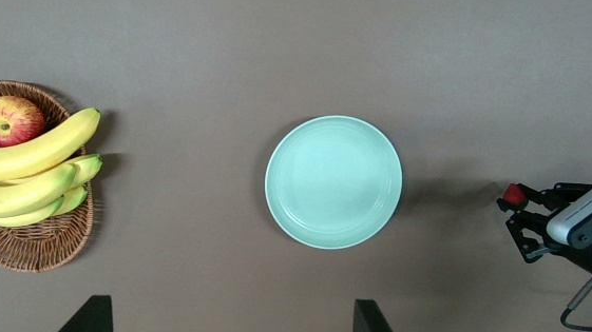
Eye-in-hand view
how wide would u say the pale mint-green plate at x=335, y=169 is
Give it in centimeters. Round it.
20 centimeters
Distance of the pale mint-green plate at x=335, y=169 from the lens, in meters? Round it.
0.61 meters
